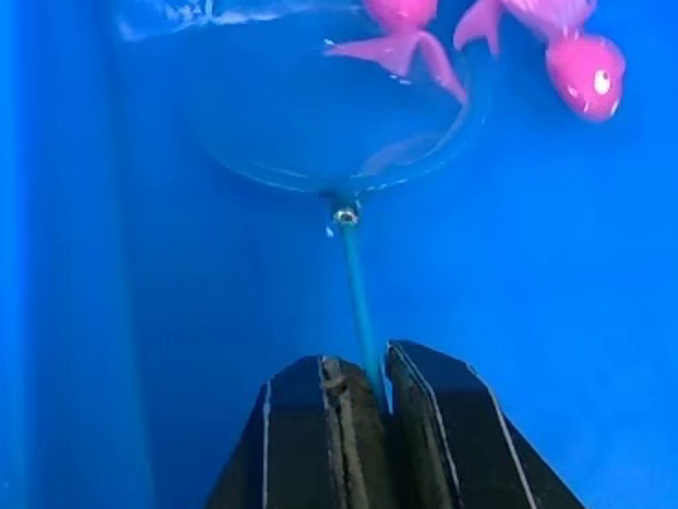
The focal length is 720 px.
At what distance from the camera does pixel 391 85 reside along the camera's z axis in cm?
16.3

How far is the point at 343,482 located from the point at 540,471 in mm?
18

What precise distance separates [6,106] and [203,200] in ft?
0.205

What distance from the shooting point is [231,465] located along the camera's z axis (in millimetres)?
66

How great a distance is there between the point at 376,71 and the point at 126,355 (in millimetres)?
82

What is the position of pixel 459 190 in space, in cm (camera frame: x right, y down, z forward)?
(2.6, -1.4, 16.0)

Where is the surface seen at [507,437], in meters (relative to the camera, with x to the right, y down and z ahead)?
(0.016, 0.017, 0.068)

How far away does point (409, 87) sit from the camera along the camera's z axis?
164 millimetres

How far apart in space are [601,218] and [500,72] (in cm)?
4.1

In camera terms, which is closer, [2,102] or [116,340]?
[2,102]

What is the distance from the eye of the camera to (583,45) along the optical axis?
0.162 metres

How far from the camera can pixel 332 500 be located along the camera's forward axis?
0.202 feet

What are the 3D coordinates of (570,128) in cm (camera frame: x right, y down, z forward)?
(5.3, -2.9, 17.0)

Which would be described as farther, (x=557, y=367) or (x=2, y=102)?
(x=557, y=367)

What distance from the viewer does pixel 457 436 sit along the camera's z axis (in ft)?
0.222

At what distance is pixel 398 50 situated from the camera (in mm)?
165

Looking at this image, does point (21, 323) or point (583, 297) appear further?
point (583, 297)

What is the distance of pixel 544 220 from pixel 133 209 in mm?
88

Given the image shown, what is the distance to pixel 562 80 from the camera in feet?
0.536

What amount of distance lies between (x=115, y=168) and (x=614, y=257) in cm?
10.8

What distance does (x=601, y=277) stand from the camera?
0.158 meters
